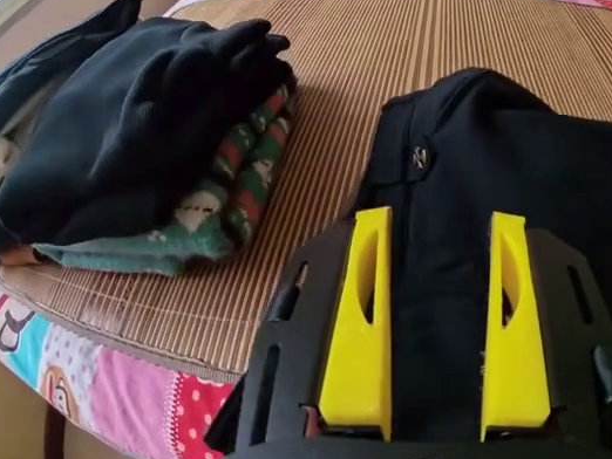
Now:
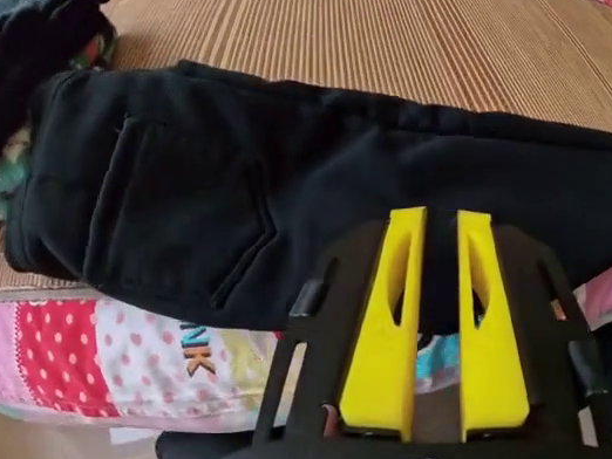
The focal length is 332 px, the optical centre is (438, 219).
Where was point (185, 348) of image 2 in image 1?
out of view
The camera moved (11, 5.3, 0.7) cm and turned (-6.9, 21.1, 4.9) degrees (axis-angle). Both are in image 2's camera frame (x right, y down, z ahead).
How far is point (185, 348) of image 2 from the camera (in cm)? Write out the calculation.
Match in image 1: out of view, so can't triangulate
Estimated depth ~ 19.3 cm
